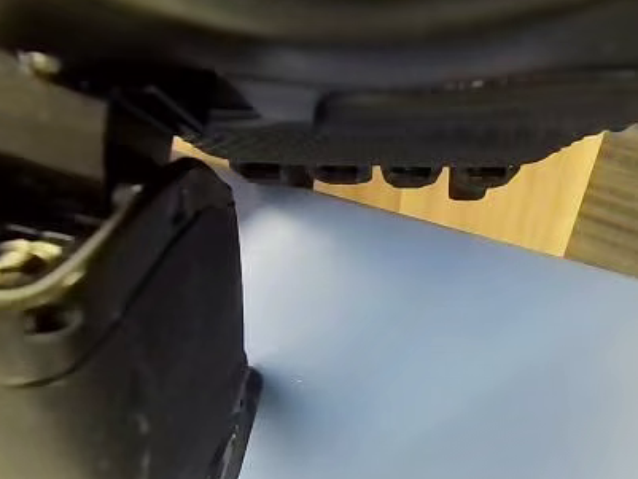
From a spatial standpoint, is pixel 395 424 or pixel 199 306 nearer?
pixel 199 306

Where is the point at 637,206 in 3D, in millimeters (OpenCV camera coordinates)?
(475, -49, 703)

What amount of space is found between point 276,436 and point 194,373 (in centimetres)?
5.1

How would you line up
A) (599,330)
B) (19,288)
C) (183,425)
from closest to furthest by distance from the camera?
(19,288) < (183,425) < (599,330)

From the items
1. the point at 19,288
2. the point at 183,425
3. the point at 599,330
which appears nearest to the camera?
the point at 19,288

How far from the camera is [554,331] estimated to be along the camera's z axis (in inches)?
3.64

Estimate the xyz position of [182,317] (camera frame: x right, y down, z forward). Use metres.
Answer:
(-0.017, 0.010, 0.060)

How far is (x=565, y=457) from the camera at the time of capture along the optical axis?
0.286ft

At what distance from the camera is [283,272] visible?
0.377ft

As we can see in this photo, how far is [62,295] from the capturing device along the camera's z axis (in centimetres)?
4.5

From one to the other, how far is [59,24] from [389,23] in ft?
0.10

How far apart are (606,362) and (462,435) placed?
3.2 cm

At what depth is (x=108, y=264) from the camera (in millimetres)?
48

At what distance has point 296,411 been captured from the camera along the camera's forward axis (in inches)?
4.34

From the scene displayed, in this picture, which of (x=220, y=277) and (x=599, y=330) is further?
(x=599, y=330)

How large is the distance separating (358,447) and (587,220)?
2.547 ft

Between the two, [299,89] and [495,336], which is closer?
[299,89]

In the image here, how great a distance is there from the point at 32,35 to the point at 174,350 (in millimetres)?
37

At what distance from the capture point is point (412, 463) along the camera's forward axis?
0.336 feet

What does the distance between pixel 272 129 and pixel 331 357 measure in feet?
0.22

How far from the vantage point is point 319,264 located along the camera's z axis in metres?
0.11

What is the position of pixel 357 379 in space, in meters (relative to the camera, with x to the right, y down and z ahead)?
(0.009, 0.034, 0.112)

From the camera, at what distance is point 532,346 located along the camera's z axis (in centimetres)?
9.4
